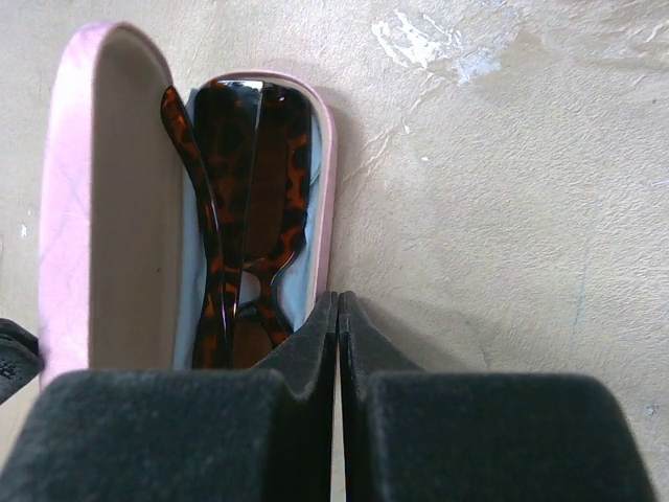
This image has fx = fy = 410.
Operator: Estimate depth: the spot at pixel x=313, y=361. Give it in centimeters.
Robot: Close to 8.4 cm.
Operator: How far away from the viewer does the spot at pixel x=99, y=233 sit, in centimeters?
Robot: 10.0 cm, roughly.
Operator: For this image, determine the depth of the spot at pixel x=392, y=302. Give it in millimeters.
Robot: Close to 146 mm.
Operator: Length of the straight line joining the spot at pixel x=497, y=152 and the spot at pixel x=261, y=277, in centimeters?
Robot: The distance is about 9.2 cm.
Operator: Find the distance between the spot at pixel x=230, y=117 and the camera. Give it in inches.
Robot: The spot at pixel x=230, y=117 sits about 5.8 in away.
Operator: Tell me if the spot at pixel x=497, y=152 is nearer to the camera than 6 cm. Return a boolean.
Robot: false
